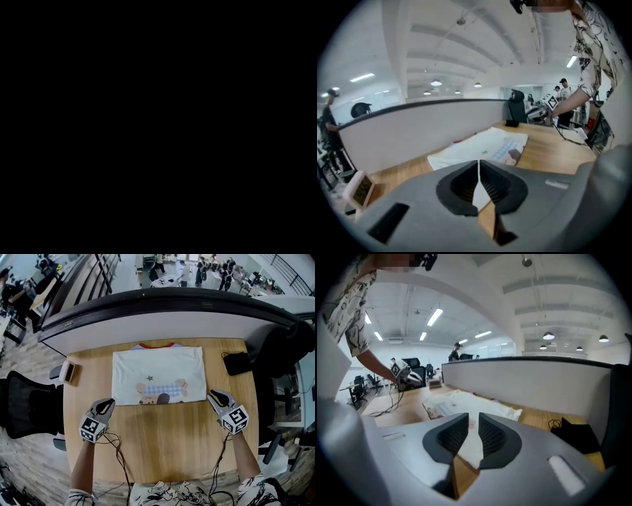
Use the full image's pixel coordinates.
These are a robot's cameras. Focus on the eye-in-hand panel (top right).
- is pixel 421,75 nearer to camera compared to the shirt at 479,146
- Nope.
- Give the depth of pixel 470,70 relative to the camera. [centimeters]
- 487.9 centimeters or so.
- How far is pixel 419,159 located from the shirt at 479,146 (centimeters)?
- It comes to 31.4 centimeters.
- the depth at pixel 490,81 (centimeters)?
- Roughly 560.1 centimeters.
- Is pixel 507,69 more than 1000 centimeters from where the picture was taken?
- Nope.
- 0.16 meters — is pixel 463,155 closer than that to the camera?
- Nope.
